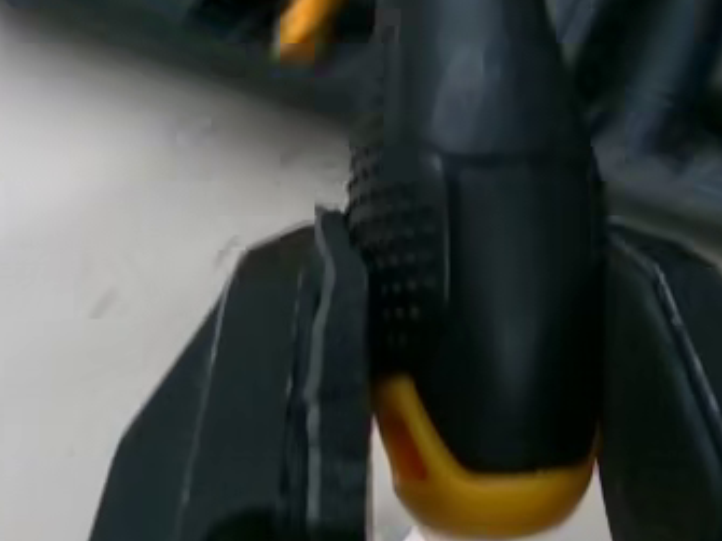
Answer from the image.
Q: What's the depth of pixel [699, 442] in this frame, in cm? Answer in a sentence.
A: The distance from the camera to pixel [699, 442] comes out to 6.0 centimeters.
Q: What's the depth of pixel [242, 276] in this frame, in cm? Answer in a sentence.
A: The distance from the camera to pixel [242, 276] comes out to 7.8 centimeters.
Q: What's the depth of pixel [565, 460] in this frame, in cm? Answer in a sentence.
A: The distance from the camera to pixel [565, 460] comes out to 7.8 centimeters.
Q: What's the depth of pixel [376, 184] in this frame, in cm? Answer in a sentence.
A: The distance from the camera to pixel [376, 184] comes out to 8.6 centimeters.
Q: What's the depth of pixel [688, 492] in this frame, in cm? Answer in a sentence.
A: The distance from the camera to pixel [688, 492] comes out to 6.1 centimeters.
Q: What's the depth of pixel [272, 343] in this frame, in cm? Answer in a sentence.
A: The distance from the camera to pixel [272, 343] comes out to 6.9 centimeters.
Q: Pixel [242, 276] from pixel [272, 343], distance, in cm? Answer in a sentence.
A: Measured point to point, pixel [242, 276] and pixel [272, 343] are 1.1 centimeters apart.
